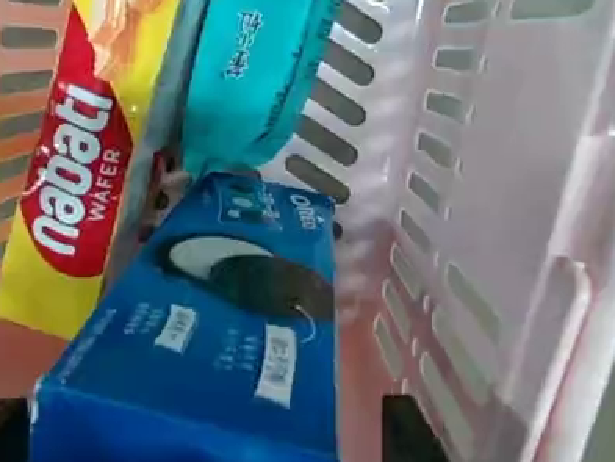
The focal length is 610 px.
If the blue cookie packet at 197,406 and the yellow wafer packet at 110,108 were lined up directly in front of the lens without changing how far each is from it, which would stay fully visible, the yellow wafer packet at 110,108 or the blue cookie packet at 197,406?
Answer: the blue cookie packet
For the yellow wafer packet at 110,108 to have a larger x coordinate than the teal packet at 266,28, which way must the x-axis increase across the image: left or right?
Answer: left
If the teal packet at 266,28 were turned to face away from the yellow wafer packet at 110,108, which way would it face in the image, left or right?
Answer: right
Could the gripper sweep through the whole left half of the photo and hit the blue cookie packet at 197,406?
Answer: yes
